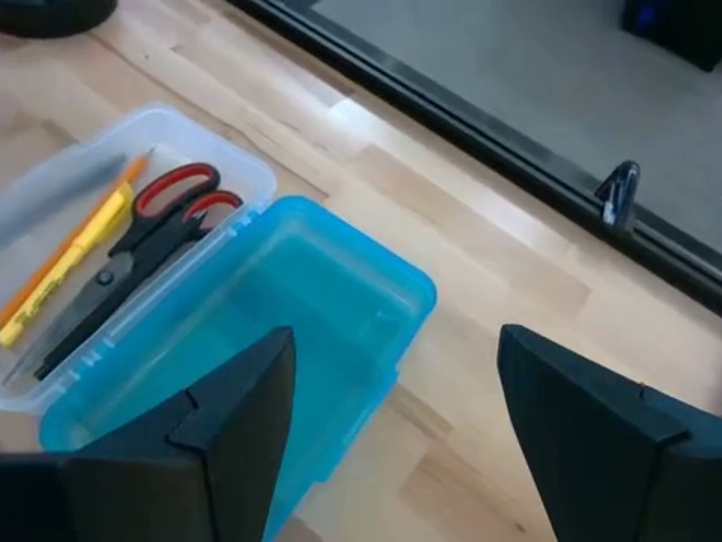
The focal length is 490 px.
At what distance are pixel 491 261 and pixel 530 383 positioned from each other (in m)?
0.305

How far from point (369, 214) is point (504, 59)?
2097mm

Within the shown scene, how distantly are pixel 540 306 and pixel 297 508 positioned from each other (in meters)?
0.224

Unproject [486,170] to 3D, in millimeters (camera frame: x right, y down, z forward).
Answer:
(113, -90, 440)

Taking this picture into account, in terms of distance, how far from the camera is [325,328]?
0.332m

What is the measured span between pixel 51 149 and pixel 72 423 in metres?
0.230

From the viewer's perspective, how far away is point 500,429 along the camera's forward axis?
1.033 ft

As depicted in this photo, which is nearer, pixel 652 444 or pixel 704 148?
pixel 652 444

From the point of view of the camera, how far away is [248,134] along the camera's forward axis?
42.4cm

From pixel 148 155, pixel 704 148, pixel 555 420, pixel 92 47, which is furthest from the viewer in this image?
pixel 704 148

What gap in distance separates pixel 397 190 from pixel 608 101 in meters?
2.109

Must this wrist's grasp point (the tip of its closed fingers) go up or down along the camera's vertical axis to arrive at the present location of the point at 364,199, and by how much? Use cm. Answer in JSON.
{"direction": "up", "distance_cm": 7.7}

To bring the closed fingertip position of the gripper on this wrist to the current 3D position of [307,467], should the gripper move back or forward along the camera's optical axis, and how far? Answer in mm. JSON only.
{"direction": "forward", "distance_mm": 174}

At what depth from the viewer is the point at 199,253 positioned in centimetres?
31.3

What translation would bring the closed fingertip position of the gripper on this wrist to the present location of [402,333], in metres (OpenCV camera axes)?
(0.017, 0.023, 0.224)

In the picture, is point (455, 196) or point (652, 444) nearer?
point (652, 444)

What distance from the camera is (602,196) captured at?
1.382 ft

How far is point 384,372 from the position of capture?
12.30 inches

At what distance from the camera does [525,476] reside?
302 millimetres

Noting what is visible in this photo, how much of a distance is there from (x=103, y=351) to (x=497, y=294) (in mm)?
267

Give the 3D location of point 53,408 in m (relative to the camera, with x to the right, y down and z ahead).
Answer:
(-0.163, 0.073, 0.258)

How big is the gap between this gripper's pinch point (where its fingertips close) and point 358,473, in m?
0.206

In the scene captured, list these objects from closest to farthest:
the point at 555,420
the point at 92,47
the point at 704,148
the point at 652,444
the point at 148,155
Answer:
the point at 652,444 < the point at 555,420 < the point at 148,155 < the point at 92,47 < the point at 704,148

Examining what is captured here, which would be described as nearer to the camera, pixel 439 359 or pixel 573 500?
pixel 573 500

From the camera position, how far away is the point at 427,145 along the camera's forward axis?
0.447 metres

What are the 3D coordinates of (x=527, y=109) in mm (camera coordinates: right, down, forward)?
(687, -669, 2019)

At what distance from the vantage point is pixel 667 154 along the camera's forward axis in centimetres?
196.8
